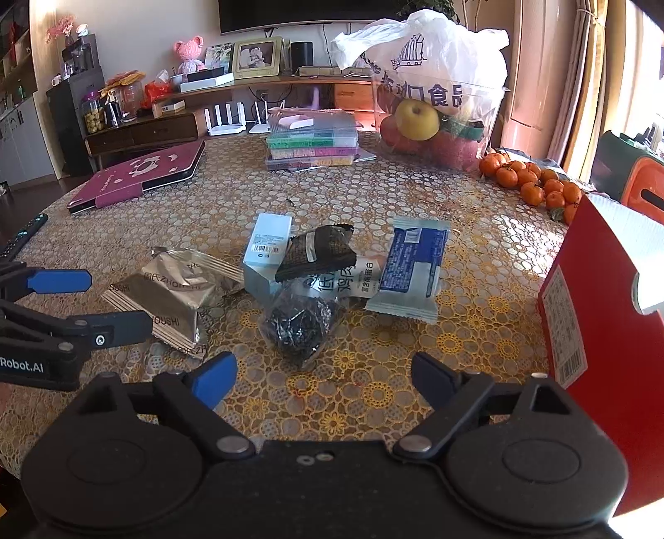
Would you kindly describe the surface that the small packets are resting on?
A table with a flower-patterned cover
How far into the scene is the silver pouch seen at [174, 292], counting from the camera? Reply in plain English.
It's 20.2 cm away.
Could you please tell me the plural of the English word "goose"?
Geese
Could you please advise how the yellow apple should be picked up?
Grip it gently around its sides so that it doesn't bruise or slip.
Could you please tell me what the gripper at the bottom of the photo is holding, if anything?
The gripper is open and isn't holding anything.
